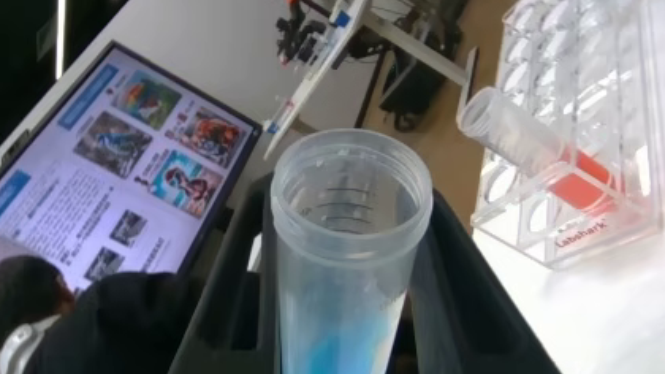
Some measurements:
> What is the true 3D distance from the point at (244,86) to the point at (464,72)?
Best guess: 5.7 ft.
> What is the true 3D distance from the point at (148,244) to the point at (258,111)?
Best guess: 4.6 ft.
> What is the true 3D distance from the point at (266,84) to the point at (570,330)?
Best guess: 12.2 ft.
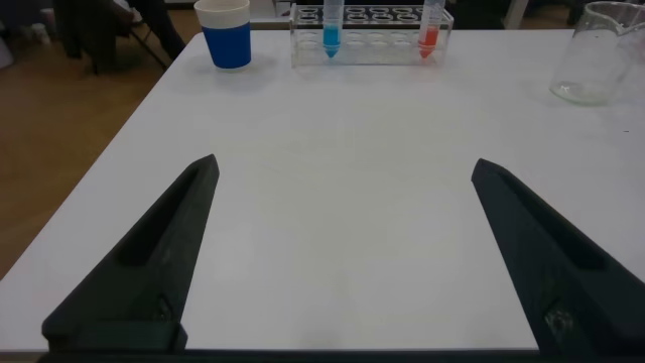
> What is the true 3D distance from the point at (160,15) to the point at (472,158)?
Best guess: 6.5 ft.
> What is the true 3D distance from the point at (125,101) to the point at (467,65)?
Best guess: 6.2 ft.
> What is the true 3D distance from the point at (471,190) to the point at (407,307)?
Best guess: 0.5 ft.
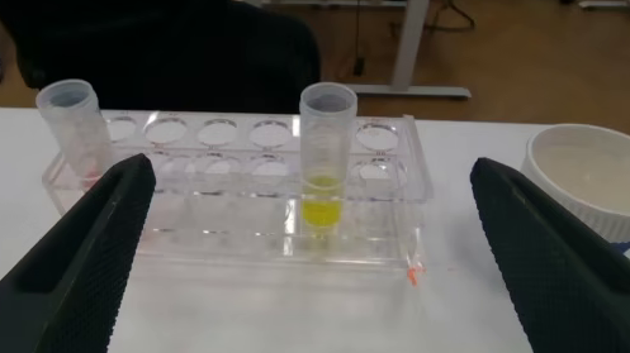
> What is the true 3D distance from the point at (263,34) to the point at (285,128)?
Best guess: 2.1 ft.
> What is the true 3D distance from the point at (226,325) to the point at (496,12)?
Best guess: 8.5 ft.
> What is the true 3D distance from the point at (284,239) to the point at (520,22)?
Best guess: 8.1 ft.
